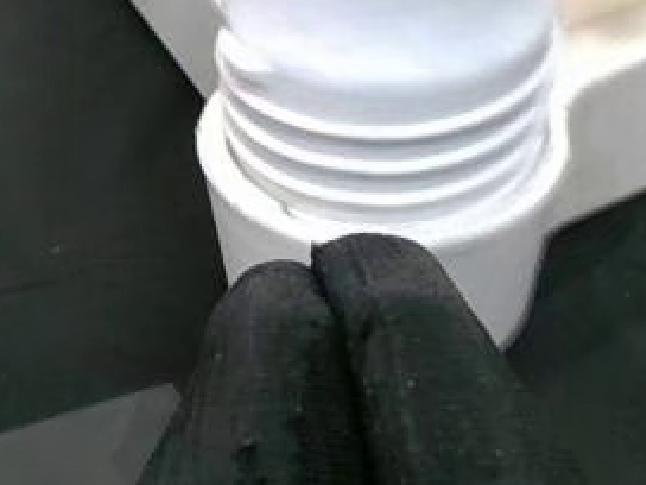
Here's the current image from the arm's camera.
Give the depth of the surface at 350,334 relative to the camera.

Looking through the camera, the surface at 350,334 is about 3.1 inches away.

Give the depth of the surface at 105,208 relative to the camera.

Looking through the camera, the surface at 105,208 is about 8.3 inches away.

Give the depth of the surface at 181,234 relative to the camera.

Looking through the camera, the surface at 181,234 is about 8.0 inches away.

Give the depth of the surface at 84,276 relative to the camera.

Looking through the camera, the surface at 84,276 is about 7.7 inches away.

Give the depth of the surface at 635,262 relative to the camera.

Looking through the camera, the surface at 635,262 is about 7.7 inches away.

